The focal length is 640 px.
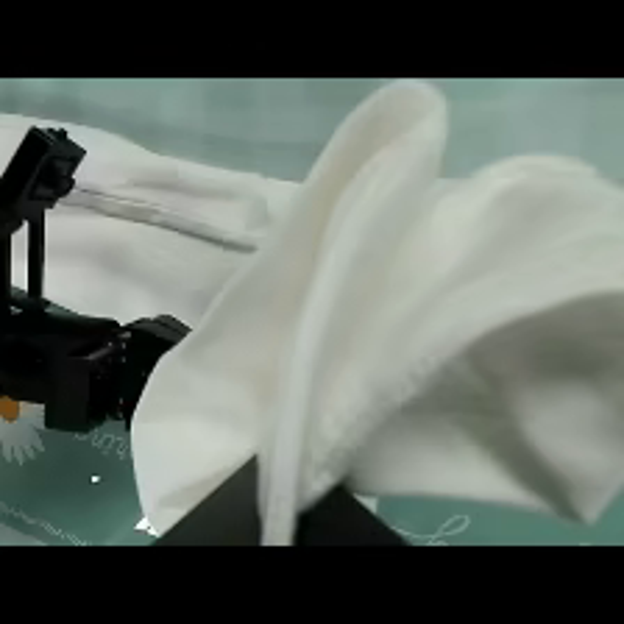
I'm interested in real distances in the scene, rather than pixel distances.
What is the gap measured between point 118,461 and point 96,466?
3.0 centimetres

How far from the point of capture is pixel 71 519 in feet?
1.948

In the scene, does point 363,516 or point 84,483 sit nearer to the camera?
point 363,516

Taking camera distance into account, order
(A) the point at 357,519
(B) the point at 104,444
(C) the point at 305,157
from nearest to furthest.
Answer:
1. (A) the point at 357,519
2. (C) the point at 305,157
3. (B) the point at 104,444

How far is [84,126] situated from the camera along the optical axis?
1.621 ft

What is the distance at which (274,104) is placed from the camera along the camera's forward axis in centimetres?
40.4

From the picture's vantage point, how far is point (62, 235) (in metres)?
0.507

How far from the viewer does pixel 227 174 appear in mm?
434

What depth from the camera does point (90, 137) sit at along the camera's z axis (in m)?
0.489

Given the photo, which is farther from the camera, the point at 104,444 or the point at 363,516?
the point at 104,444

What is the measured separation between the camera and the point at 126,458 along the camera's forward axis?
540 mm

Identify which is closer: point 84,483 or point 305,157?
point 305,157

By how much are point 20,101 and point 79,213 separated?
109mm

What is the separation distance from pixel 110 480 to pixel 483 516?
0.319 meters

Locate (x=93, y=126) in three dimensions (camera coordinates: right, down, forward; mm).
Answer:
(-136, -169, 490)

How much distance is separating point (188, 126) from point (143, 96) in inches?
1.75

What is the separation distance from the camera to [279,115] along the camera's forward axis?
0.403 metres

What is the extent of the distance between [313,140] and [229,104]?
0.068 m

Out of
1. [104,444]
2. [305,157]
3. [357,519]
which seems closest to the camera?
[357,519]

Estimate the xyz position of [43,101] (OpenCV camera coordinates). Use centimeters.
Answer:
(-18.2, -19.6, 51.1)

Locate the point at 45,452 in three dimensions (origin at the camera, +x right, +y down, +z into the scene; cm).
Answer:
(-20.9, 9.9, 59.3)

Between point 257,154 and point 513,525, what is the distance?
27.9 centimetres

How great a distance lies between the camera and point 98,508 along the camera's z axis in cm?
57.0
